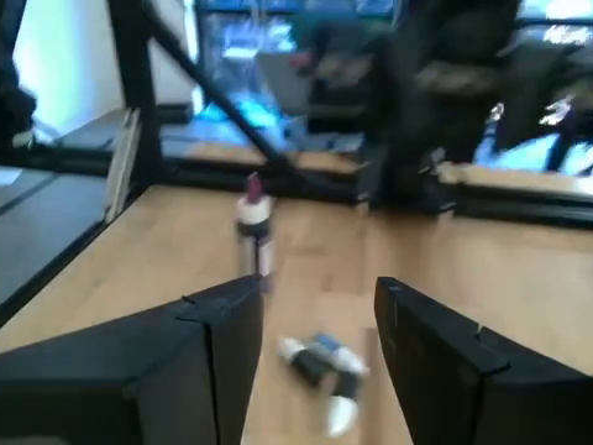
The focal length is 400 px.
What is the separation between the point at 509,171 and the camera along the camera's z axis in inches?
24.95

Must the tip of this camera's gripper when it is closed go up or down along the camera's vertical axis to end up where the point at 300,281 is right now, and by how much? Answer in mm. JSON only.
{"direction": "down", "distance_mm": 41}

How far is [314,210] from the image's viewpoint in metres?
0.533

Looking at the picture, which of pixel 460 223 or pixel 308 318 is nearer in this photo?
pixel 308 318

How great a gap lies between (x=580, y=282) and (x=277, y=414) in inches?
13.75

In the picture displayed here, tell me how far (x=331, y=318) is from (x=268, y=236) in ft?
0.308

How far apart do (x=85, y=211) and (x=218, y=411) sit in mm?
517

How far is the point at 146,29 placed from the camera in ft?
1.559

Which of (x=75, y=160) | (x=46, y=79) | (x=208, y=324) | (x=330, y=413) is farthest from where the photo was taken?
(x=46, y=79)

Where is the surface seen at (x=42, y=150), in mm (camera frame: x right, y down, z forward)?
(-401, -114, 619)

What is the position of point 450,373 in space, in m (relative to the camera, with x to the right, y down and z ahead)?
(0.026, 0.026, 0.068)

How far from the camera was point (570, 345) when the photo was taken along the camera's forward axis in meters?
0.349

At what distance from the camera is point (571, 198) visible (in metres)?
0.546

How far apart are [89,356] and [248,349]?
3.8 centimetres

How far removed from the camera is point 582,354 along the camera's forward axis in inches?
13.46

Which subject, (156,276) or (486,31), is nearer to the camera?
(486,31)

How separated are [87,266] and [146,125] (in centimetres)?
21.5

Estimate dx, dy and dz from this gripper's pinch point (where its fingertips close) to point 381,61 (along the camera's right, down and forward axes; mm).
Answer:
(43, -115, 131)

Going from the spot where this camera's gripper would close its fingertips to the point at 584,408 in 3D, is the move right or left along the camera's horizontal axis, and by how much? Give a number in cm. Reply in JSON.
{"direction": "right", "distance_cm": 2.2}

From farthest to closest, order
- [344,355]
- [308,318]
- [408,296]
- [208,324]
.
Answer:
[308,318]
[344,355]
[408,296]
[208,324]

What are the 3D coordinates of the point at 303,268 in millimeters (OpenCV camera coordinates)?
(7, 49, 428)

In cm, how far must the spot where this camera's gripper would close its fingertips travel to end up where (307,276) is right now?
31.1

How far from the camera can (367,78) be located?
0.829ft

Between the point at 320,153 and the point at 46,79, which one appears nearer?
the point at 320,153

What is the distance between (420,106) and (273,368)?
0.219 meters

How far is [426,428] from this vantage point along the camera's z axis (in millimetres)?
78

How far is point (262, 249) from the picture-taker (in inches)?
14.31
